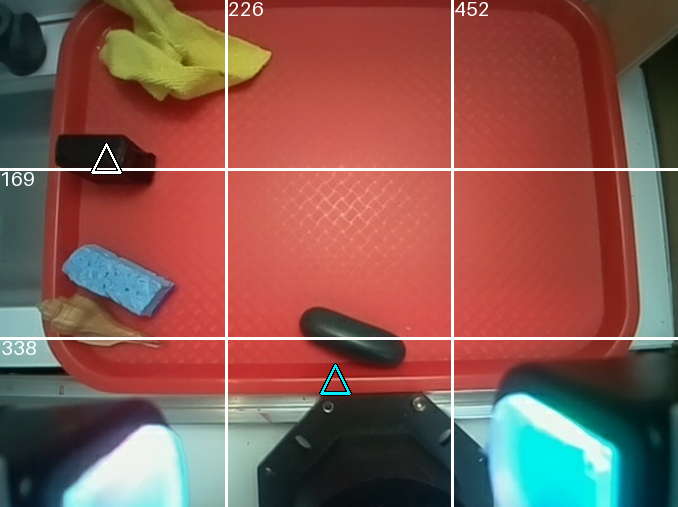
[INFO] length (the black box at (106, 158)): 61 mm.
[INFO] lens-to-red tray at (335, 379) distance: 271 mm.
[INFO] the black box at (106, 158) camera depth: 254 mm.
